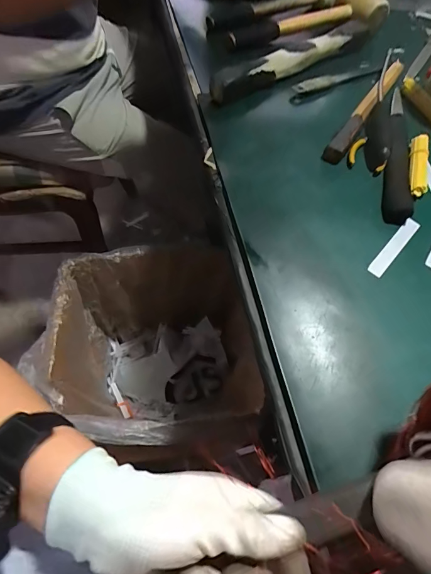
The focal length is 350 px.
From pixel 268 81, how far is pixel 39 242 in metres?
0.710

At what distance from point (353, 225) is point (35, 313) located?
1056mm

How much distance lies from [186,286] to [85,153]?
375mm

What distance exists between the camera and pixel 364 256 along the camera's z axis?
1.254ft

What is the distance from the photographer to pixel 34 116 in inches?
24.51

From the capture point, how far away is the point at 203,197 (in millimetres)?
1041

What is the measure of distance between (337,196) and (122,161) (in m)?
0.526

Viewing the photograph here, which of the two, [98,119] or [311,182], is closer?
[311,182]

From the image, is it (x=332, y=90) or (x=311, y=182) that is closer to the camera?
(x=311, y=182)

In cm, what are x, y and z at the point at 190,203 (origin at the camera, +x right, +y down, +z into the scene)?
(-7.4, -24.8, 105.7)

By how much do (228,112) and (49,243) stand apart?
66.2 centimetres

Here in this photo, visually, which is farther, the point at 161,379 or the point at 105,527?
the point at 161,379

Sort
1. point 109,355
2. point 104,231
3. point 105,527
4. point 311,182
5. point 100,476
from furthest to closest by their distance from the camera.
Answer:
point 104,231 → point 109,355 → point 311,182 → point 100,476 → point 105,527

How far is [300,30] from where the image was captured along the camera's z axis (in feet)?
1.933

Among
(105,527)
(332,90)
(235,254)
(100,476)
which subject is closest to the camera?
(105,527)

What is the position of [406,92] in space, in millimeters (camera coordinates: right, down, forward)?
(280, -286, 519)

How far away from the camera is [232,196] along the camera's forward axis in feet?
1.354

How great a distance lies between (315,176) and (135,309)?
56.5 cm

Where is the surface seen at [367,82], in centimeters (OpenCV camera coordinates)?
(23.2, -31.3, 54.2)

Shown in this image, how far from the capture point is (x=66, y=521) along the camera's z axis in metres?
0.217

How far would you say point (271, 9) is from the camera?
1.977ft

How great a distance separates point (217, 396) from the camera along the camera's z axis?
36.01 inches

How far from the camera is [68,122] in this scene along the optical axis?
0.633 meters
